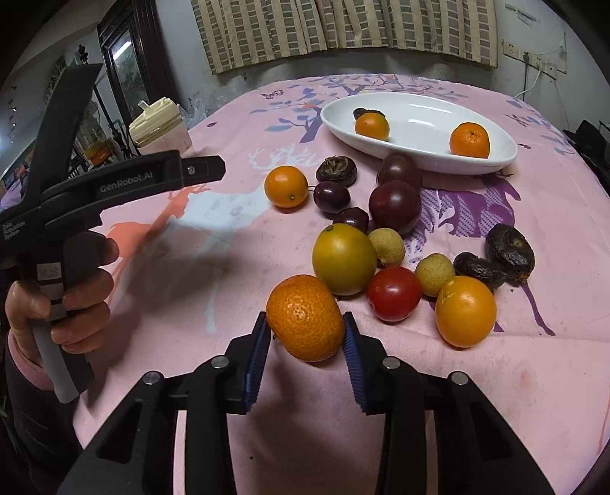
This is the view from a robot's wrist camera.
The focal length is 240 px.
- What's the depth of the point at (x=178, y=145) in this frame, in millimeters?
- 269mm
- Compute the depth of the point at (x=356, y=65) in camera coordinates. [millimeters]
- 817mm
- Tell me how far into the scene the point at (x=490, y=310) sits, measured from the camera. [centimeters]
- 8.9cm
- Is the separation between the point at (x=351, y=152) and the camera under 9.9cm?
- no
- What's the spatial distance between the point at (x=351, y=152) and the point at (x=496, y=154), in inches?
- 7.6in
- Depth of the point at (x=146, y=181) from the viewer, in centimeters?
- 8.9cm
